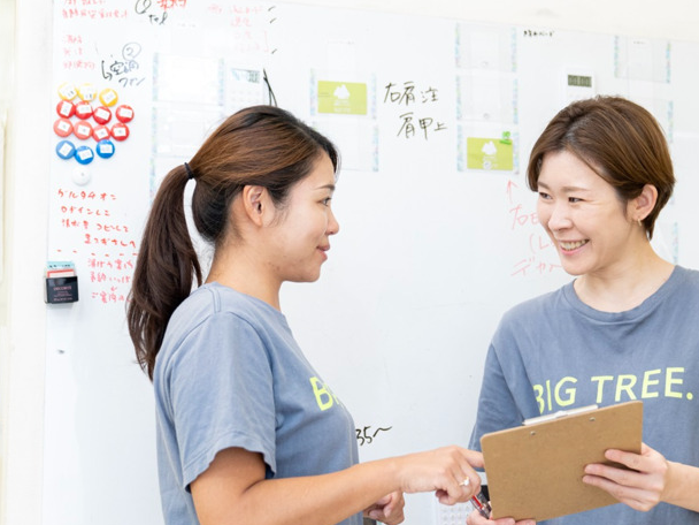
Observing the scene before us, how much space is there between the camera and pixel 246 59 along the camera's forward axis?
80.6 inches

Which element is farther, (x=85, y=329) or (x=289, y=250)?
(x=85, y=329)

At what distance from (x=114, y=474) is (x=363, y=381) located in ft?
1.63

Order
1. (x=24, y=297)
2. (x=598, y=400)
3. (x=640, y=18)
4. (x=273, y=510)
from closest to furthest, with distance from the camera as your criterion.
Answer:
1. (x=273, y=510)
2. (x=598, y=400)
3. (x=24, y=297)
4. (x=640, y=18)

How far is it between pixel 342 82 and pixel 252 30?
20cm

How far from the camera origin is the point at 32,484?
1.88 meters

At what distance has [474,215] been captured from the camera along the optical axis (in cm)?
213

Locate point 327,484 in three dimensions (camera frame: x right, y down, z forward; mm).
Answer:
(-26, 265, 1244)

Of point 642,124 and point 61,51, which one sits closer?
point 642,124

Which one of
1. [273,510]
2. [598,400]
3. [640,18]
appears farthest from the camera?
[640,18]

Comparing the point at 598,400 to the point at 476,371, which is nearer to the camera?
the point at 598,400

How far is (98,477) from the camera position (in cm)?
190

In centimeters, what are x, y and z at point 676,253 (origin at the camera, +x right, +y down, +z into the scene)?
(72, -2, 222)

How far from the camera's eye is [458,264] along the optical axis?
2114 millimetres

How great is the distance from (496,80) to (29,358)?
1.08 m

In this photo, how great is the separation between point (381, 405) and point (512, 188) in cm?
53

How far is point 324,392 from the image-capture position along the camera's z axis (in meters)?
1.36

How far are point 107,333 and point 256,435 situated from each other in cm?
81

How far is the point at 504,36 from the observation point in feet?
7.17

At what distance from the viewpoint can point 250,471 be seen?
1222mm

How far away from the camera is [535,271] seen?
2148mm

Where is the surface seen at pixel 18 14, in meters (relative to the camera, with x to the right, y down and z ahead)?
(-0.61, -0.46, 1.96)

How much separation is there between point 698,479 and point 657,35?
1267 millimetres
